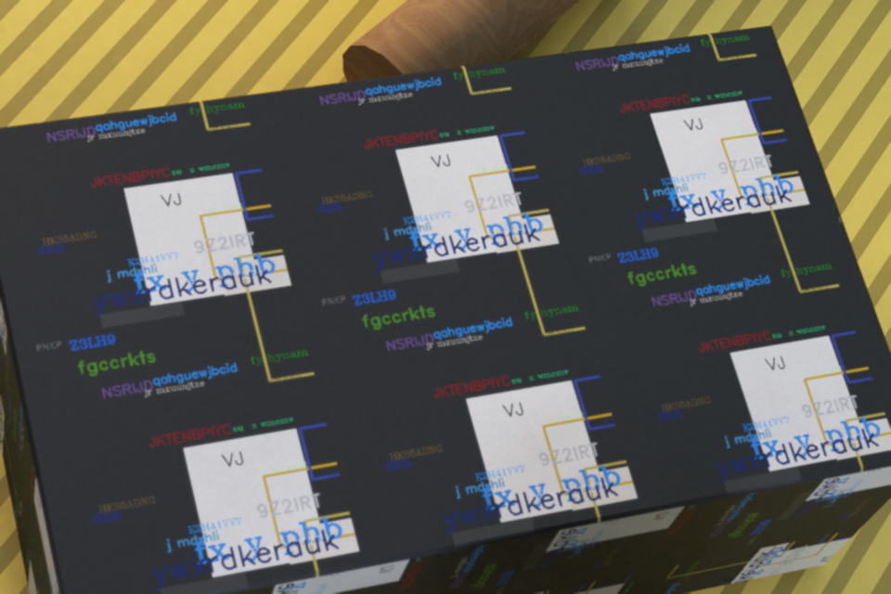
- The surface at x=206, y=450 is how far from the camera (millimetres)?
- 408 mm.
- Which one is less deep in the scene, the surface at x=526, y=19 or the surface at x=520, y=484?
- The surface at x=520, y=484.
- Quick one: depth of the surface at x=299, y=367 (millimetres)?
- 419 mm.
